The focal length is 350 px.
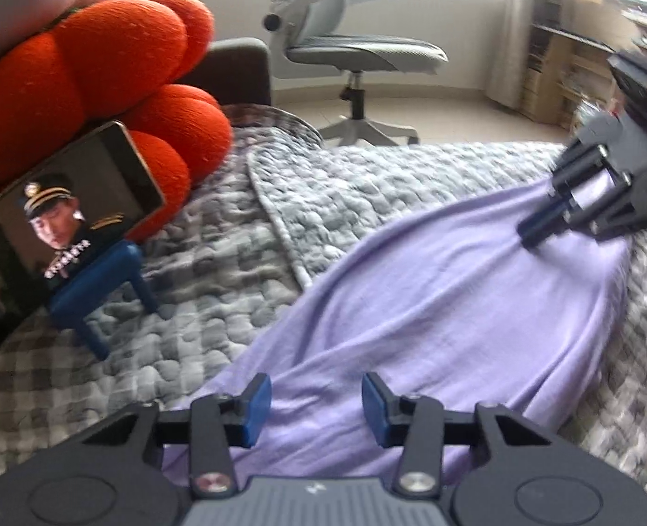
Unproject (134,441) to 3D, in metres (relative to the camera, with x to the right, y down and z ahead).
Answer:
(-0.044, 0.040, 0.064)

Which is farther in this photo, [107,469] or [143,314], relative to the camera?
[143,314]

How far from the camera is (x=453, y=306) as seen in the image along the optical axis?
0.667 feet

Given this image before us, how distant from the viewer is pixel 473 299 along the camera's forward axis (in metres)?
0.206

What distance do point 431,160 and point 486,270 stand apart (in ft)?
0.668

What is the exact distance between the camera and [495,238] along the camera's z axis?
25.9cm

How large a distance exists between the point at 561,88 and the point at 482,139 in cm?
98.0

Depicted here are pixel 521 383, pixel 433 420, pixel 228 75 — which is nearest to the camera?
pixel 433 420

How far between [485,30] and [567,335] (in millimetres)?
2411

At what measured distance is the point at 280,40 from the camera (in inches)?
33.16

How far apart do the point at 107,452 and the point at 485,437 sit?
8.8cm

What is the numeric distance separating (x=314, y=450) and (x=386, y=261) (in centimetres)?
13.3

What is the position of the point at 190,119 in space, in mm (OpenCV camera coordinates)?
(-134, -150, 318)

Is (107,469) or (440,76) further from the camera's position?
(440,76)

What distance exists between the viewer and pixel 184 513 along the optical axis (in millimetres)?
46

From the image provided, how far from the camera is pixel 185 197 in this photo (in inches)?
11.84

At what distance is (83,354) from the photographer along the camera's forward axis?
0.200 meters

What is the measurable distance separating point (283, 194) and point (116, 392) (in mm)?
224

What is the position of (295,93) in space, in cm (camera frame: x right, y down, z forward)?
(-15.9, -99.2, 186.6)

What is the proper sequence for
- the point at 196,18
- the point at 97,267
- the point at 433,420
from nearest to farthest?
the point at 433,420 → the point at 97,267 → the point at 196,18

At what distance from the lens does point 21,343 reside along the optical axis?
18.7cm

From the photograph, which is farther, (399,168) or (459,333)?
(399,168)

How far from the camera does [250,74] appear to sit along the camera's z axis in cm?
49.0
